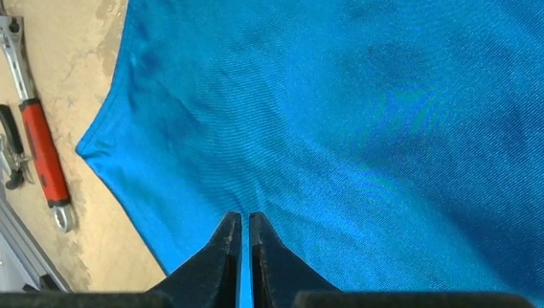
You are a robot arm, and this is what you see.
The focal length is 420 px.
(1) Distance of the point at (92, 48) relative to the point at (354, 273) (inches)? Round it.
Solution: The distance is about 10 in.
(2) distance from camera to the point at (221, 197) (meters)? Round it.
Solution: Maybe 0.24 m.
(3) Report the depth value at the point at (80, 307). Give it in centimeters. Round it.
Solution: Approximately 3 cm.
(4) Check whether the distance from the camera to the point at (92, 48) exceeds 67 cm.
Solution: No.
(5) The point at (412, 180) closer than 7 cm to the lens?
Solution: No.
